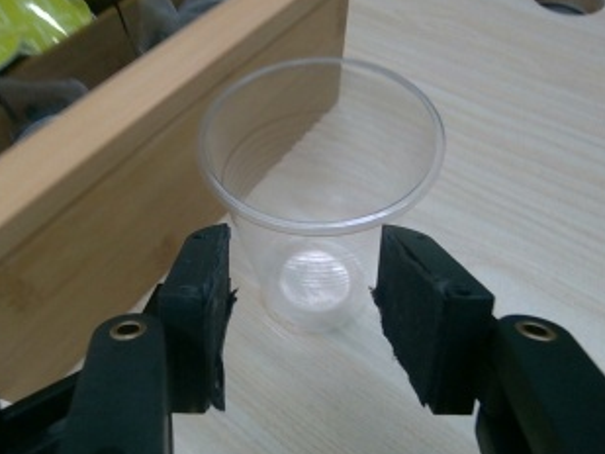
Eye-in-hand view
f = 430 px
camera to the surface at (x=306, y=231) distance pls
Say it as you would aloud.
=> Eleven centimetres.
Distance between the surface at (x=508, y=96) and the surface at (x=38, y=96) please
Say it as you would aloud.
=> Twenty-six centimetres.
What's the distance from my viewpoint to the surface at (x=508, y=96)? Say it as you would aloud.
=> Twenty-eight centimetres.
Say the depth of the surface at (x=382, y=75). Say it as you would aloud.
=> Fourteen centimetres.
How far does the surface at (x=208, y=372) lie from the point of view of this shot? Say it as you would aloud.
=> Seven centimetres.
